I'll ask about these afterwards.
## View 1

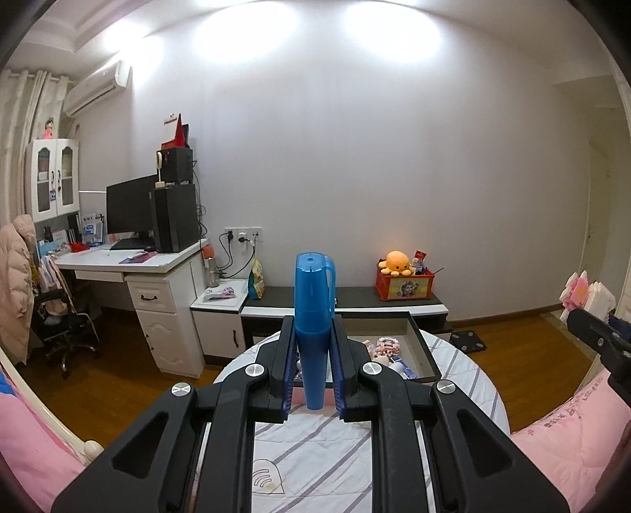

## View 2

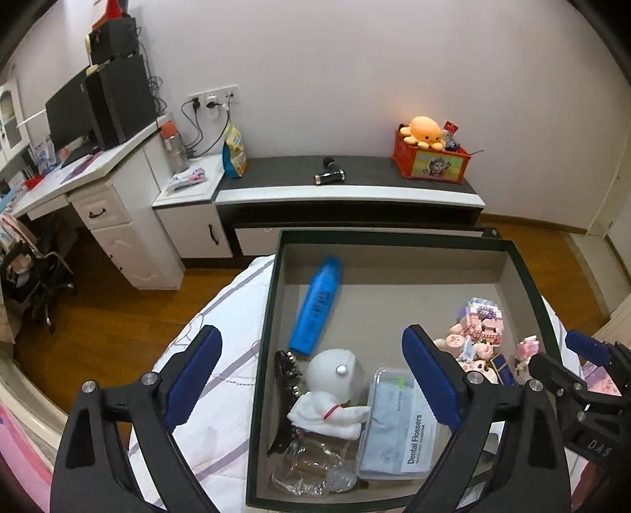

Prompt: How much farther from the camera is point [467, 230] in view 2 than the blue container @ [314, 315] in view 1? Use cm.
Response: 85 centimetres

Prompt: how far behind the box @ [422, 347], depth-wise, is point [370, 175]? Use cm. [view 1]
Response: 94 centimetres

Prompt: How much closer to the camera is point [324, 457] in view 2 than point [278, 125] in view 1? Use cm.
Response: 117 centimetres

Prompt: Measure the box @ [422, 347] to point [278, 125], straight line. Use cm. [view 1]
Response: 137 centimetres

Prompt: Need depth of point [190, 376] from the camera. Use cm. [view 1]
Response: 123 centimetres

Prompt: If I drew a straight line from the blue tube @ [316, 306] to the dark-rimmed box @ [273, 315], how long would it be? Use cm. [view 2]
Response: 4 centimetres

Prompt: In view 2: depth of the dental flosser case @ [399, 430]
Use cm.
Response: 13 centimetres

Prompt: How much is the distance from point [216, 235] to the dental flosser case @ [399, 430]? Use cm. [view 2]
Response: 103 centimetres

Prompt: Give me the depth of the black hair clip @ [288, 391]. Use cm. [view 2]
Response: 18 centimetres

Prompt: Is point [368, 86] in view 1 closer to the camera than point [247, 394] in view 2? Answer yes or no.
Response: no

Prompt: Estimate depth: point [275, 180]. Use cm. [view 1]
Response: 139 centimetres

